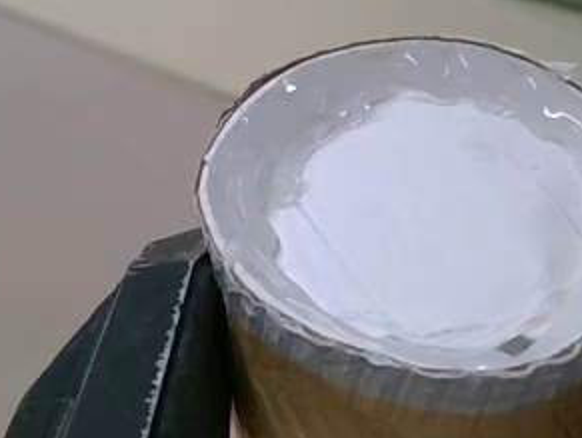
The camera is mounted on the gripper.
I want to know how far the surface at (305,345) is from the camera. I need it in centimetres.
It's 7.3 centimetres away.
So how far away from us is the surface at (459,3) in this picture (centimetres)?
Around 35.8 centimetres.
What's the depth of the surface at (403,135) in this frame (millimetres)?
Somewhere near 95 millimetres.
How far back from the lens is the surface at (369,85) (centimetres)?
10.1 centimetres.
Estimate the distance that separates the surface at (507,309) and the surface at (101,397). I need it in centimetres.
About 3.7 centimetres apart.
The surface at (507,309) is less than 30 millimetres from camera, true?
no
